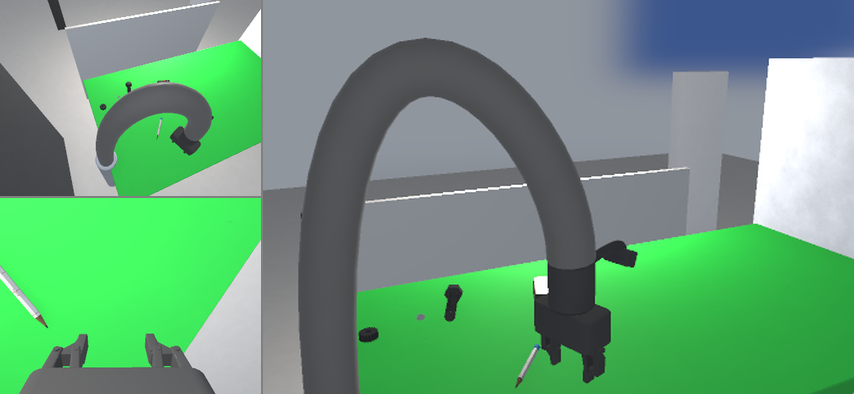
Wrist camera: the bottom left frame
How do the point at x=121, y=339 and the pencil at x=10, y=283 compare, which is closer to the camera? It looks like the pencil at x=10, y=283 is nearer.
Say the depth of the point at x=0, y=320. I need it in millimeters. Depth: 201 millimeters.
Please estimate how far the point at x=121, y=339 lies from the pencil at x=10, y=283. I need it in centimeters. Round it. approx 15 centimeters
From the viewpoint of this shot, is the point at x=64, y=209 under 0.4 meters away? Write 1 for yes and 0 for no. 1
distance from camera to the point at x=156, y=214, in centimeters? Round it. 17 centimeters, roughly.
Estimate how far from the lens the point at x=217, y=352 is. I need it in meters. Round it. That's 1.19 meters.
